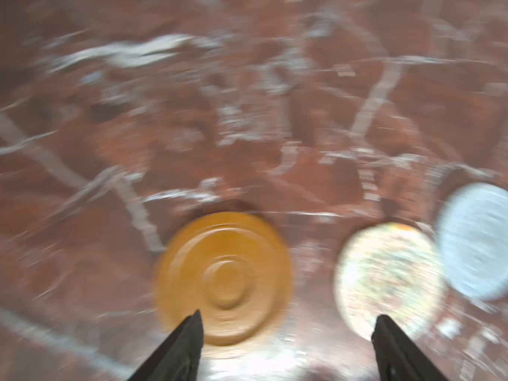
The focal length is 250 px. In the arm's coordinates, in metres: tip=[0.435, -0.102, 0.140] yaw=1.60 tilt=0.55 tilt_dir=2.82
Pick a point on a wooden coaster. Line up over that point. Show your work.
Wooden coaster: pixel (226, 263)
Where the gripper would land: (257, 260)
Gap right in the picture: about -0.025 m
Gap up in the picture: about -0.001 m
Picture right, in the arm's axes = (cos(yaw), sin(yaw)) = (cos(1.60), sin(1.60)) = (-0.029, 1.000)
Picture up, in the arm's axes = (-sin(yaw), cos(yaw)) = (-1.000, -0.029)
Move = gap right * picture right + gap up * picture up = -0.025 * (-0.029, 1.000) + (-0.001) * (-1.000, -0.029) = (0.002, -0.025) m
Goal = tip + move = (0.435, -0.102) + (0.002, -0.025) = (0.437, -0.127) m
Distance to move = sqrt(0.002^2 + (-0.025)^2) = 0.025 m
Lined up before the move (within 0.02 m)? 0.025 >= 0.02, so no
